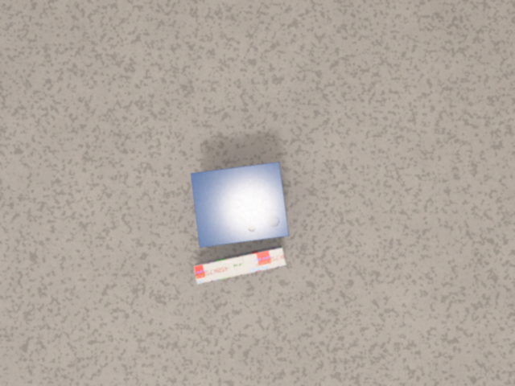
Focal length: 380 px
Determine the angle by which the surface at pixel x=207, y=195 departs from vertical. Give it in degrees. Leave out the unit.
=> 90
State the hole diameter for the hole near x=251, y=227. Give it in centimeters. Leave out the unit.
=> 0.7
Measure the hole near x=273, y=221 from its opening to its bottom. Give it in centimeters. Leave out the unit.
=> 0.5
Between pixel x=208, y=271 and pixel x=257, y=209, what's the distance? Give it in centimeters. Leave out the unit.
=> 9.5
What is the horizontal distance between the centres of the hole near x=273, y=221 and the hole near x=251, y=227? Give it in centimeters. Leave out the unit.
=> 2.1
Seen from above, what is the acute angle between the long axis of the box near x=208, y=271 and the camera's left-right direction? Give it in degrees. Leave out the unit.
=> 12
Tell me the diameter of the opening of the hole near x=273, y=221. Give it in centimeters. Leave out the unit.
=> 1.0
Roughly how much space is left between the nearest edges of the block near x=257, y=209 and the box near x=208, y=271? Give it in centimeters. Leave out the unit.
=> 1.4
